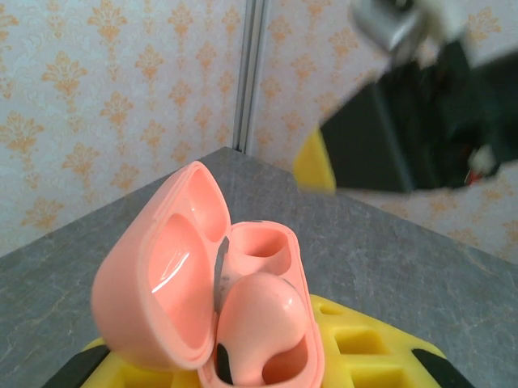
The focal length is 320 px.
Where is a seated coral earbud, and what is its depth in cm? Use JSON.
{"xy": [263, 322], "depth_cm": 5.5}
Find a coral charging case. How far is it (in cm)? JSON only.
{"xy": [155, 317], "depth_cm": 4.9}
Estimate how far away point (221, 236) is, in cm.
8.6
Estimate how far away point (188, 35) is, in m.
0.563
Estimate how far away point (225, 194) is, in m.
0.625
